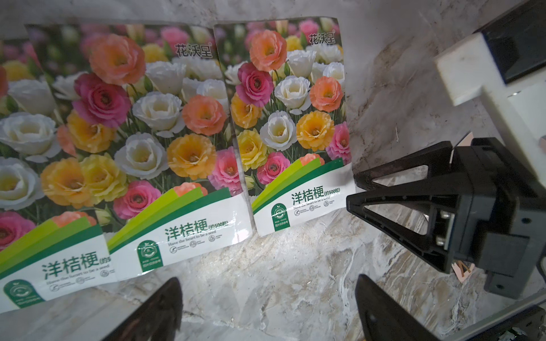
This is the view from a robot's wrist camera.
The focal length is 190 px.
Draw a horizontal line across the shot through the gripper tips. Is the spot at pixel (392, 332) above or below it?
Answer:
below
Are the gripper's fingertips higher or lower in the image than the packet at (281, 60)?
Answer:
lower
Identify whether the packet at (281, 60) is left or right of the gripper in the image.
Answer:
right
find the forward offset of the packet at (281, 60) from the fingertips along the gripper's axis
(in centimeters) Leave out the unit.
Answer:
13.3
